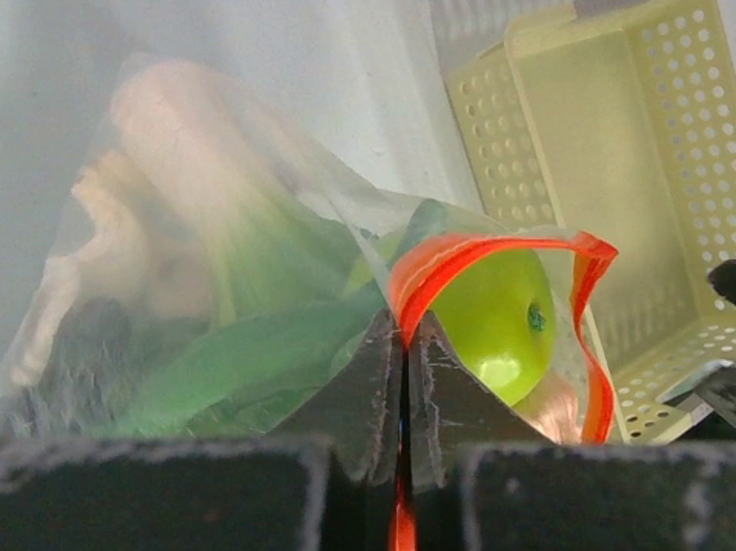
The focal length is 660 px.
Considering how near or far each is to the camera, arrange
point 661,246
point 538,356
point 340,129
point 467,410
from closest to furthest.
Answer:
point 467,410 < point 538,356 < point 340,129 < point 661,246

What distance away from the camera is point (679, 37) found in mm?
493

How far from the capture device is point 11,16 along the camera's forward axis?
343 millimetres

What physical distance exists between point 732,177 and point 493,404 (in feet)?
1.65

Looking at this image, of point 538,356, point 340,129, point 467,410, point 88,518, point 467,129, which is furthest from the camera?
point 467,129

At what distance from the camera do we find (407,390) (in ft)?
0.35

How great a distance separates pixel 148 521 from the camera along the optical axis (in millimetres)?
33

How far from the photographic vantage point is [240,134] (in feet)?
1.29

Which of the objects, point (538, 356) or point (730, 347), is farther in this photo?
point (730, 347)

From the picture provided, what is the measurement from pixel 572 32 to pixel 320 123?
19.8cm

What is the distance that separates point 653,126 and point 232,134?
0.36m

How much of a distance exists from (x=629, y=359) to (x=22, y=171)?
451 millimetres

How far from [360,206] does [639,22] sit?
0.29 meters

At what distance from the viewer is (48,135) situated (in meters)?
0.35

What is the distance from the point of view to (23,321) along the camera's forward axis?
349 millimetres

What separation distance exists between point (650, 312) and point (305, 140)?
0.33 meters

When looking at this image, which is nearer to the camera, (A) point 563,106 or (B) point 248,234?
(B) point 248,234

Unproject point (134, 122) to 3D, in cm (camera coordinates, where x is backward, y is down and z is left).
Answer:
(-36.9, -8.5, 12.8)

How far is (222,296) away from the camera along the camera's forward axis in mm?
379

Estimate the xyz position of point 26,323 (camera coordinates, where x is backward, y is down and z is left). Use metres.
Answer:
(-0.349, 0.024, 0.172)

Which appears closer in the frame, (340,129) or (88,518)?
(88,518)

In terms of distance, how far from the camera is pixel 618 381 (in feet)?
1.69

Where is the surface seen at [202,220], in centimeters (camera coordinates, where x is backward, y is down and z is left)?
(-38.2, -3.2, 9.3)
